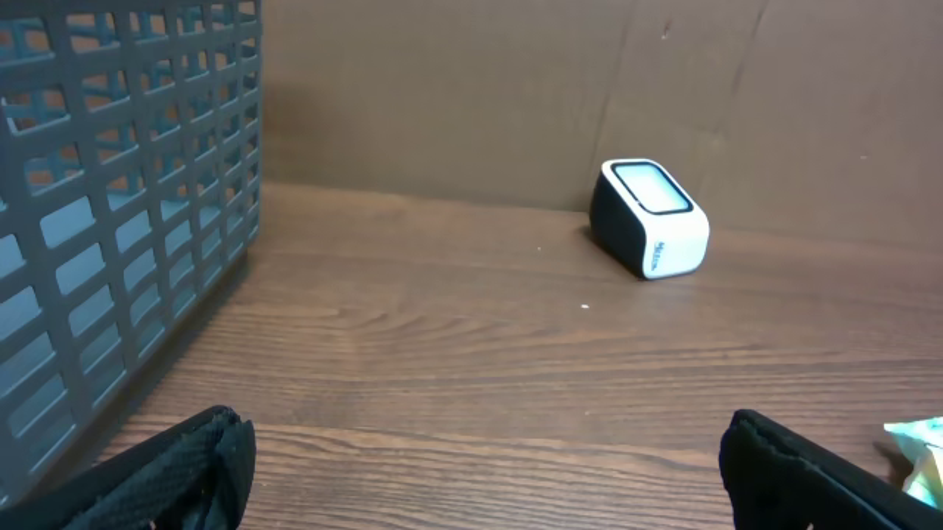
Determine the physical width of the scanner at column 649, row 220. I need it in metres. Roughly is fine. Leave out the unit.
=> 0.14
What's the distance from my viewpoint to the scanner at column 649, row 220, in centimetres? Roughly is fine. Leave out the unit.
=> 47
